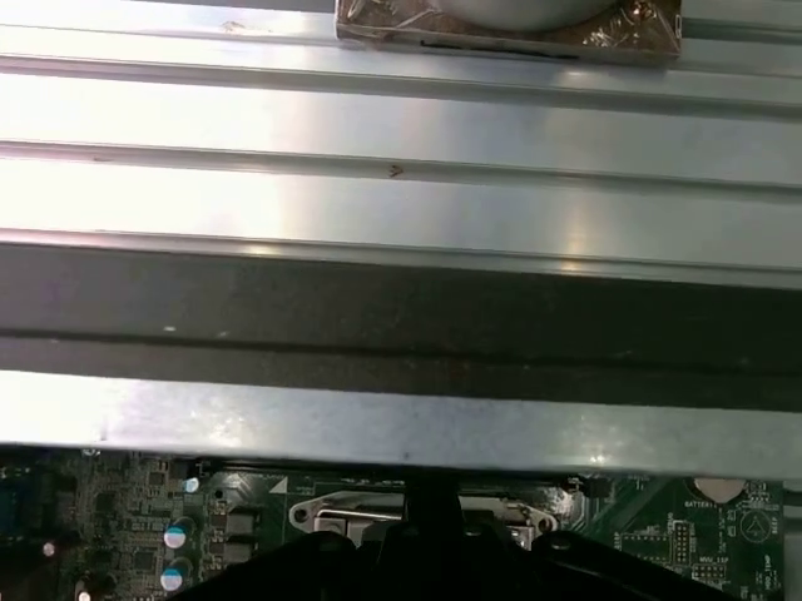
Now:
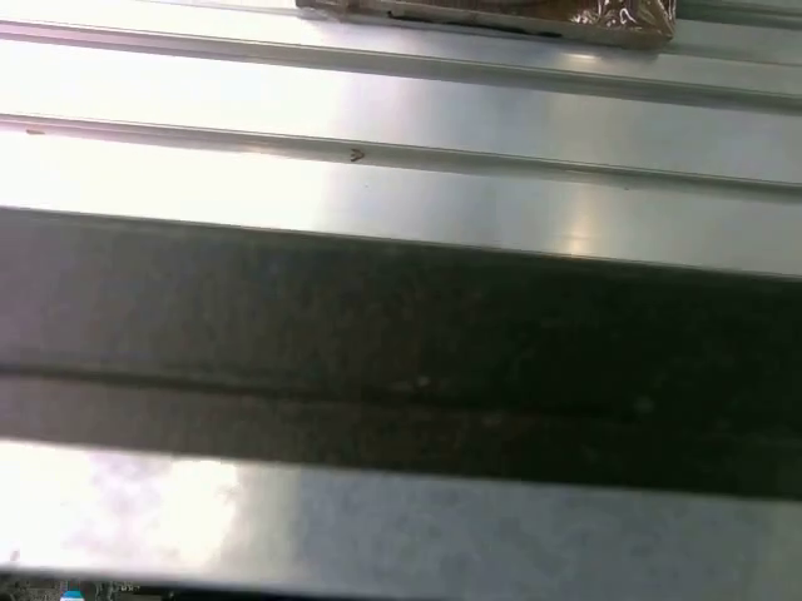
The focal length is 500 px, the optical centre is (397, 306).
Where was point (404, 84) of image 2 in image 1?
[436, 105]
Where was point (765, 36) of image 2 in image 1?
[765, 51]
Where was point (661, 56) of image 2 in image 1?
[669, 73]
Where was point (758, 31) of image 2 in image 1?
[759, 47]
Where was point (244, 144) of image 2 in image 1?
[294, 163]
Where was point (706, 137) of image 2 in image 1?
[712, 145]
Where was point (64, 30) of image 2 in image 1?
[131, 67]
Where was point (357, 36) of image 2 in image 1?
[393, 63]
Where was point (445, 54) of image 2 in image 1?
[473, 77]
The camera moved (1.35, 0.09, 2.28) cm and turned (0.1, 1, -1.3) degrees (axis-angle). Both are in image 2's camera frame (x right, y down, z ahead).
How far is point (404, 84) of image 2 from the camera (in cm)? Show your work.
Match in image 1: (436, 105)
Lens distortion: small
Corrected for the turn = (436, 105) rotated by (-0.1, -1, 1.3) degrees = (432, 107)
Parallax in x = 432 - 404 = 28 px
Pixels from centre = 432 - 397 = 35 px
Depth = (focal length * move right - pixels from centre * move ahead) / parallax = (500 * 1.35 - 35 * 2.28) / 28 = (675 - 79.8) / 28 = 595.2 / 28 = 21.3 cm
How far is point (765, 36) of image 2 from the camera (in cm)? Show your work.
Match in image 1: (765, 51)
Lens distortion: small
Corrected for the turn = (765, 51) rotated by (-0.1, -1, 1.3) degrees = (757, 64)
Parallax in y = 64 - 36 = 28 px
Pixels from centre = 64 - 306 = -242 px
Depth = (focal length * move down - pixels from centre * move ahead) / parallax = (500 * 0.09 - (-242) * 2.28) / 28 = (45 - (-551.76)) / 28 = 596.76 / 28 = 21.3 cm
